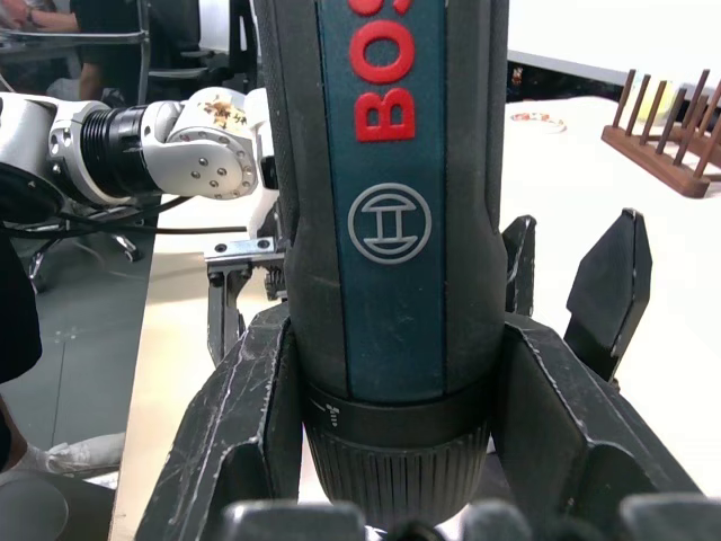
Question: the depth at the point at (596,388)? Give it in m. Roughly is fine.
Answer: Estimated at 0.06m.

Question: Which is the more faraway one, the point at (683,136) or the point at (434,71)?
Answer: The point at (683,136), by depth.

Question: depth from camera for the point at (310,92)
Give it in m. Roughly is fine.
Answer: Roughly 0.06m.

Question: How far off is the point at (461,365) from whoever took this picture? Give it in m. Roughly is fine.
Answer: The point at (461,365) sits about 0.07m away.

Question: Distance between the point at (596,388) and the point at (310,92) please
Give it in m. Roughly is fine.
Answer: 0.06m

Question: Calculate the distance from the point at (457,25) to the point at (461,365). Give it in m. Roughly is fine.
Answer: My estimate is 0.05m.

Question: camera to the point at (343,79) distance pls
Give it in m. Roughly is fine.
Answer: Maybe 0.06m.

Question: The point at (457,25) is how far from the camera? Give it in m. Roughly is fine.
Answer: It's about 0.06m away.

